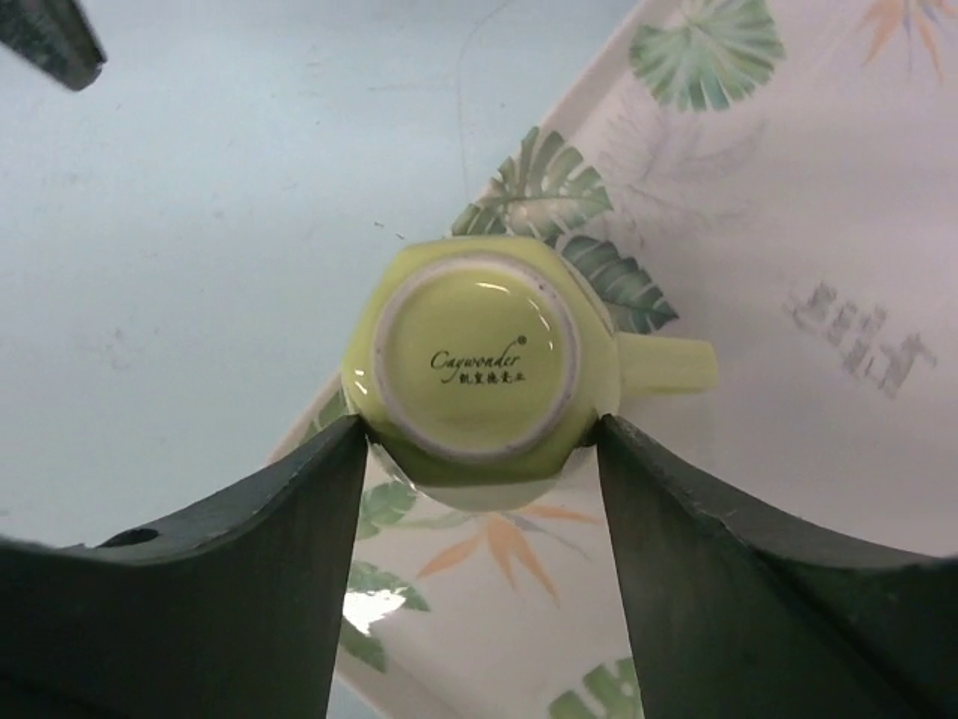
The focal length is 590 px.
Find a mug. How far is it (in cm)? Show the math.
Location: (487, 358)
Edge pixels: (452, 487), (580, 276)
Size in the image = sqrt((580 - 452)^2 + (487 - 276)^2) = 247 px
True size ≈ 5.9 cm
Distance = focal length * true size / size in the image = 590 * 5.9 / 247 = 14.1 cm
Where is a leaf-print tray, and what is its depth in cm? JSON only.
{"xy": [743, 173], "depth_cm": 25.3}
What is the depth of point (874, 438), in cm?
23.8
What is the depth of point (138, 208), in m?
0.262
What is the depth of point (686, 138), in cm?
25.6
